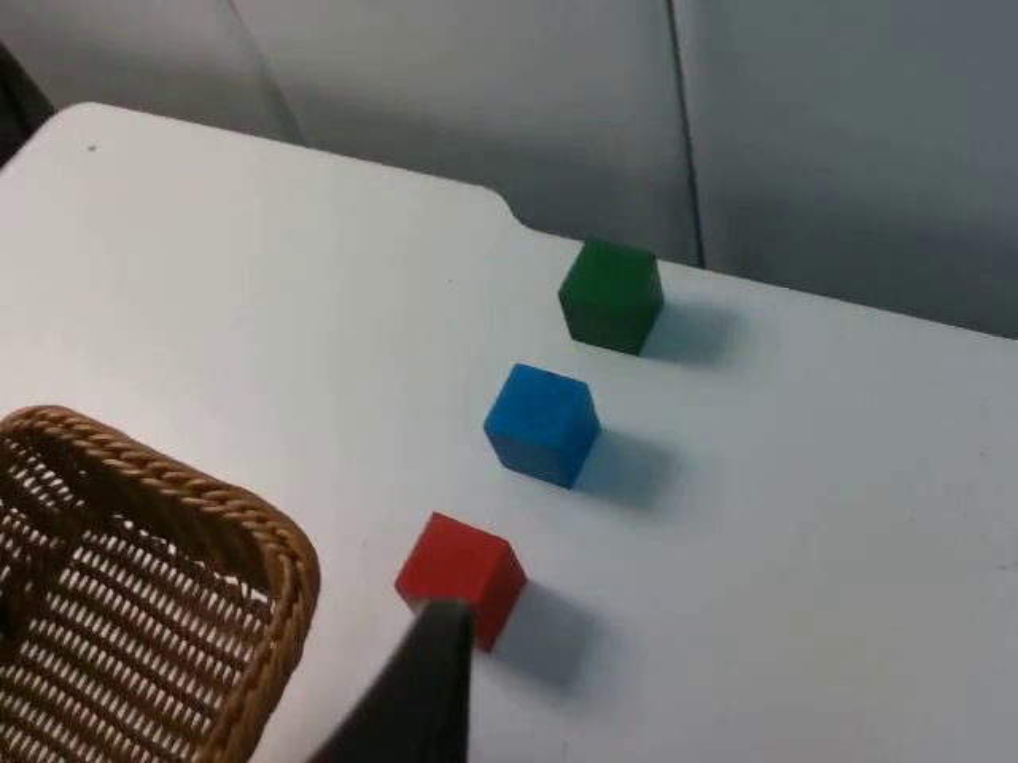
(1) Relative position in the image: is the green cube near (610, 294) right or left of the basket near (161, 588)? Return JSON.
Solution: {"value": "right"}
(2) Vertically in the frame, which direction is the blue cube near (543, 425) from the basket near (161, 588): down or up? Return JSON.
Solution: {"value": "up"}
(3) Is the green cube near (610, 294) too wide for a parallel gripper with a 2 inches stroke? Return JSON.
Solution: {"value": true}
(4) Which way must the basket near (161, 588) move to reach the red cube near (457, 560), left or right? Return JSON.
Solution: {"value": "right"}
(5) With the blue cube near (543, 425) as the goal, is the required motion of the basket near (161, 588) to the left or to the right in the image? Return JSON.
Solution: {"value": "right"}
